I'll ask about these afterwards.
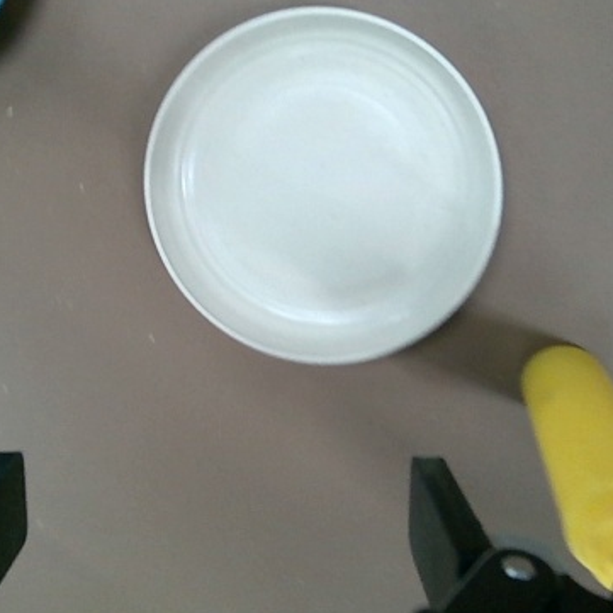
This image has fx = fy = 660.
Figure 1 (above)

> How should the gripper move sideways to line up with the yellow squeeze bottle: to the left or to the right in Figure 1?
right
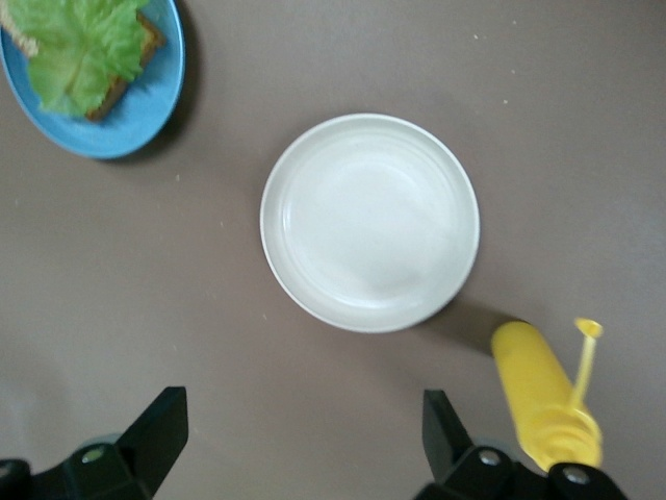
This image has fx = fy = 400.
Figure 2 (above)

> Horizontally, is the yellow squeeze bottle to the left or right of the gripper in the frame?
right
